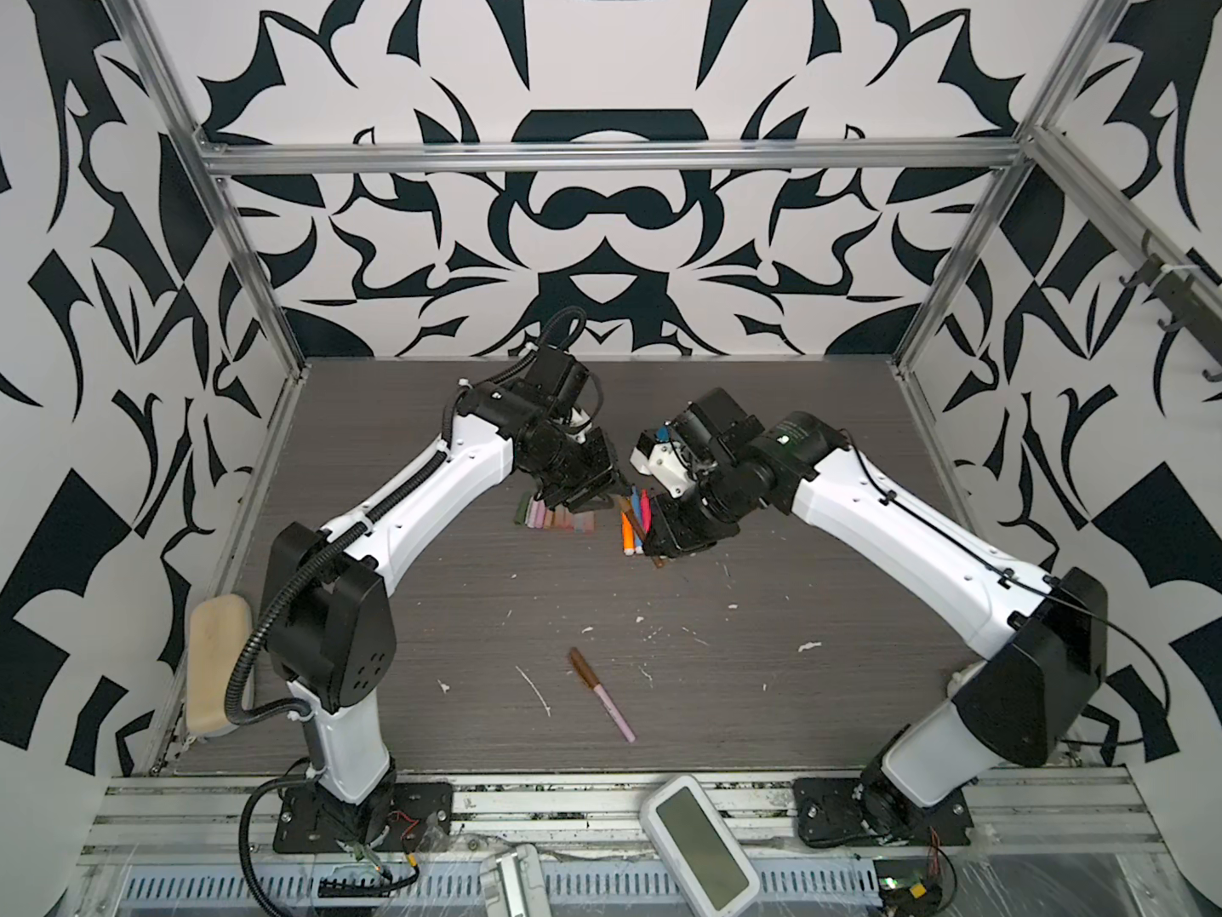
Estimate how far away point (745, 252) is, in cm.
110.2
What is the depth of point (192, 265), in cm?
96.7
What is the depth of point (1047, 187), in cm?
87.1
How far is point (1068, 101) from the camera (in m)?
0.87
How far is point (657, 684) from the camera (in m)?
0.85
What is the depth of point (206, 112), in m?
0.91
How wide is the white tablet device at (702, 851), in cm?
8.1
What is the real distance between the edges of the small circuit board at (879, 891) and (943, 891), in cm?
7.0
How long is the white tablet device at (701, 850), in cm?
14.0
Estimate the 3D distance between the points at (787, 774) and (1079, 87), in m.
0.97
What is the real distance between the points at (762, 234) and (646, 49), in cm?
36.1
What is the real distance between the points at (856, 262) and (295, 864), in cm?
117.7
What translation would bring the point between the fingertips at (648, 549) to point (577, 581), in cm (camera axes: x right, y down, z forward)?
-8.4, 8.1, 17.8
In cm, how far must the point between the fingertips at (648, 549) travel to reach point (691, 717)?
23.6
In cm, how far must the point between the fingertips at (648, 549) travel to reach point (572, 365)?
24.7
